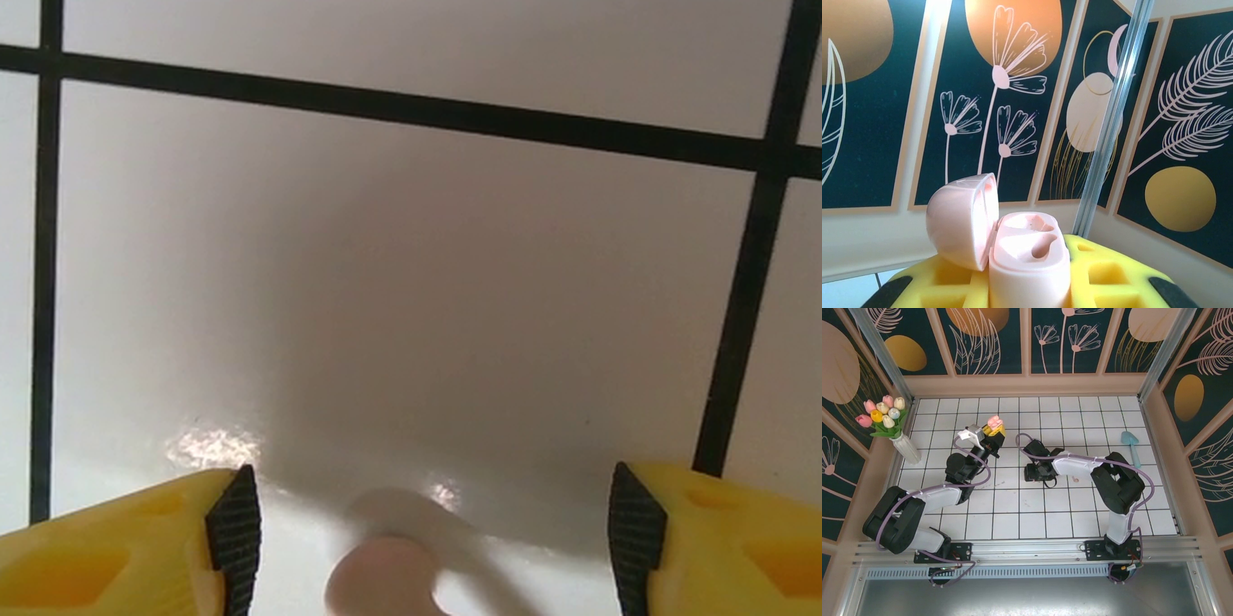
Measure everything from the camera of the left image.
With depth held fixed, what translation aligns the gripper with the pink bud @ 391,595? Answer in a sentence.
Jog 0.6 cm left and 1.9 cm down.
